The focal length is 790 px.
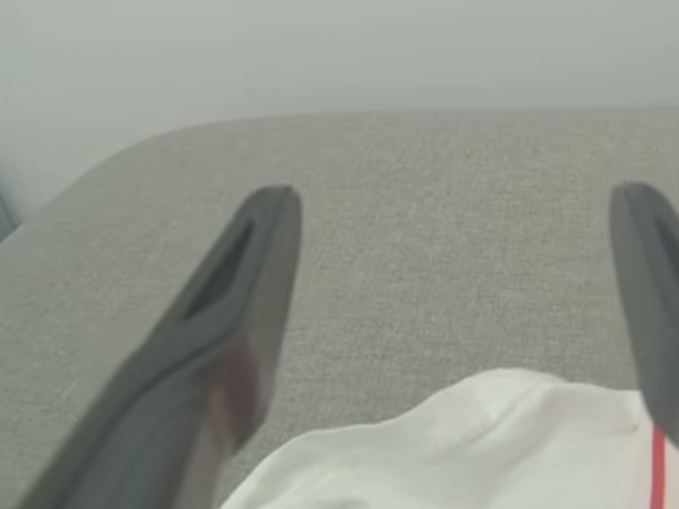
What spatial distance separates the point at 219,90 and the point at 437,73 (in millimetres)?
223

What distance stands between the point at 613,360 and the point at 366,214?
0.529 ft

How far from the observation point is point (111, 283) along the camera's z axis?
0.417 meters

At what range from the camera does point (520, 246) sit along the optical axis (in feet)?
1.162

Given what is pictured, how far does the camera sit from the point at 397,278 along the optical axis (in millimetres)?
355

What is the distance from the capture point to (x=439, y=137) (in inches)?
18.66

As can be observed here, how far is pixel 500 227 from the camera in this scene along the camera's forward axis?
0.372 meters

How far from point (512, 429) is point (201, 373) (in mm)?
199

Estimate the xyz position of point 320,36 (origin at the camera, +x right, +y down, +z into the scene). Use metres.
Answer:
(-0.018, -0.198, 0.710)

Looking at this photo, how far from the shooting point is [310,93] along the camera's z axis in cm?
75.0

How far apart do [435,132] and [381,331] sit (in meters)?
0.188

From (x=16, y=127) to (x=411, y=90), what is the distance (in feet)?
1.482

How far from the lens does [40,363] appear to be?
0.376 meters

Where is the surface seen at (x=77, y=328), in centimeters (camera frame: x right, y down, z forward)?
(-11.7, 3.2, 39.1)

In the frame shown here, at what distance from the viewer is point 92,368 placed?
36.2 cm

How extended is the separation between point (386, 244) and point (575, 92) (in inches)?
13.88

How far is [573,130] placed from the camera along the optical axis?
0.446 m

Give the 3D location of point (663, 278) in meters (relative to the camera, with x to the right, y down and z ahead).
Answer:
(0.035, 0.003, 0.083)
